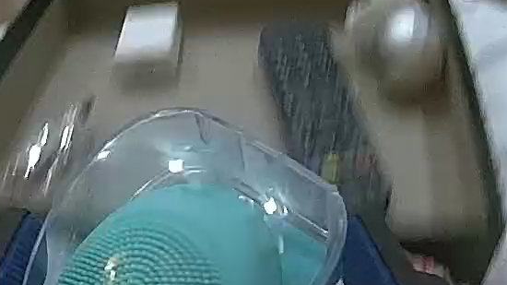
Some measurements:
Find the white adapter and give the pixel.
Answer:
column 149, row 37
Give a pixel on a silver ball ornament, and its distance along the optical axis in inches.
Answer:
column 394, row 32, 12.3 in
